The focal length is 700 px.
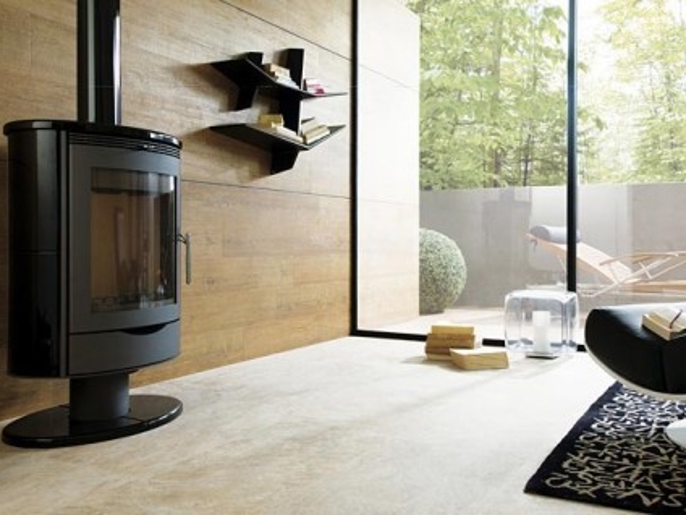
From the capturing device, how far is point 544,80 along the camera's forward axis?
437 cm

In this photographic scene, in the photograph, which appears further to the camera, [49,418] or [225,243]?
[225,243]

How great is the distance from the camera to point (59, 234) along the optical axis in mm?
2203

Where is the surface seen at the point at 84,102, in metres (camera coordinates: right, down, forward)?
(-0.88, -0.53, 2.45)

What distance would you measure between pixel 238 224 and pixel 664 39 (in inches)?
109

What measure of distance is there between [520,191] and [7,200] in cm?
298

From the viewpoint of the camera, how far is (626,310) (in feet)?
7.54

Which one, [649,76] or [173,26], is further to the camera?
[649,76]

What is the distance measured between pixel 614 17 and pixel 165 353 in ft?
11.2

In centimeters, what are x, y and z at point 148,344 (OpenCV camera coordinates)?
(-66, 29, 242)

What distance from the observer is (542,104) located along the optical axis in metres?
4.35

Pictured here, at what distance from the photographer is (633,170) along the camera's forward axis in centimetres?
413

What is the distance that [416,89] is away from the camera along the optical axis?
4849 mm

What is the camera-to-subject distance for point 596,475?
6.01 ft

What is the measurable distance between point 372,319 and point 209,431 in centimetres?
264

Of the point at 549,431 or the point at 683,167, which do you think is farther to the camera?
the point at 683,167

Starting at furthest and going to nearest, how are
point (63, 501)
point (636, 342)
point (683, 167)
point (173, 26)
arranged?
point (683, 167) → point (173, 26) → point (636, 342) → point (63, 501)

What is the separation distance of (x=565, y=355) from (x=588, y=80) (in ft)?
5.63

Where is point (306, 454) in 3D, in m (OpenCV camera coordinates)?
(-0.11, 0.59, 2.10)

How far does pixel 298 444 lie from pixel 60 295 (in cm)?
86

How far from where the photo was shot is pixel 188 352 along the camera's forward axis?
3.37m

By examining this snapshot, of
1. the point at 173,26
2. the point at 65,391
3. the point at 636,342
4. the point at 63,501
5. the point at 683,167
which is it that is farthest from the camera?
the point at 683,167

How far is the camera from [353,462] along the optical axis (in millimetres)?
2014
